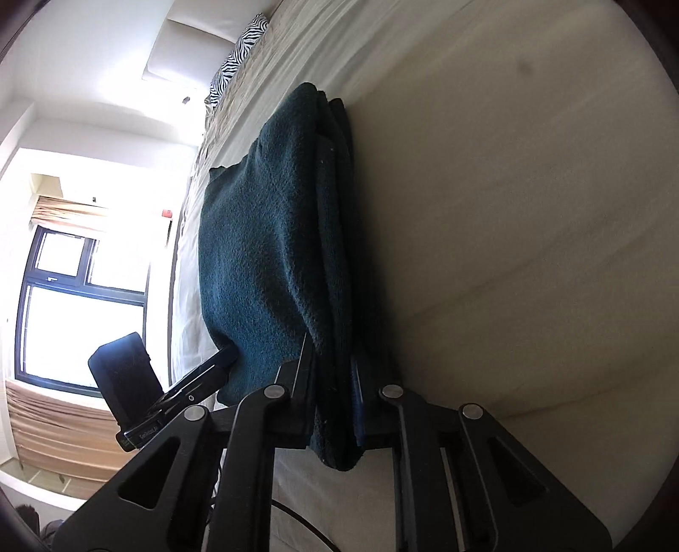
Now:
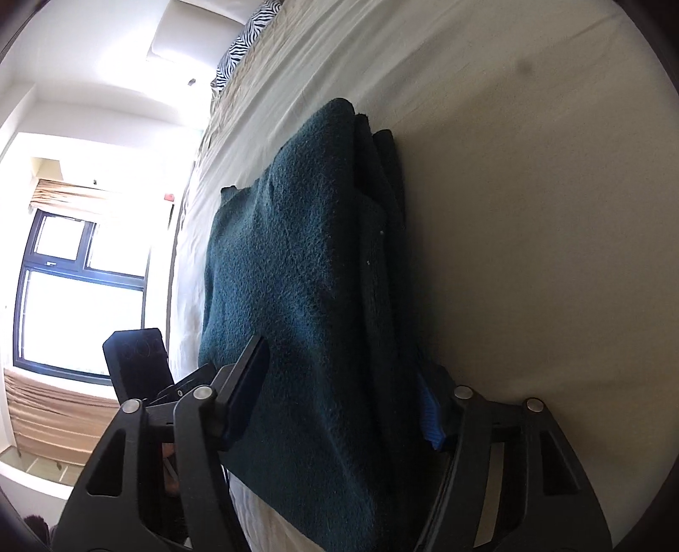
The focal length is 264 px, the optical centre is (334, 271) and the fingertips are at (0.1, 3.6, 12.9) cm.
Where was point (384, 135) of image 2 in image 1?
[337, 103]
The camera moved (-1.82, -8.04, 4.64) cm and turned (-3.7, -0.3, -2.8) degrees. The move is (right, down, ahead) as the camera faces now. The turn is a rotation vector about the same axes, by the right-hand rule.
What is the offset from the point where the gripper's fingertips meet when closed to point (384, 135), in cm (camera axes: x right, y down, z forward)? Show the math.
Same point in image 1: (337, 103)
Lens distortion: too large to triangulate
Depth ≈ 15.0 cm
Right of the camera ≈ 3.2 cm
Down from the camera ≈ -8.7 cm
Offset = (right, down, depth) - fingertips = (3.2, -8.7, 15.0) - (0.1, 3.6, 12.9) = (3.1, -12.3, 2.1) cm
Would the fingertips close on that exact spot? no
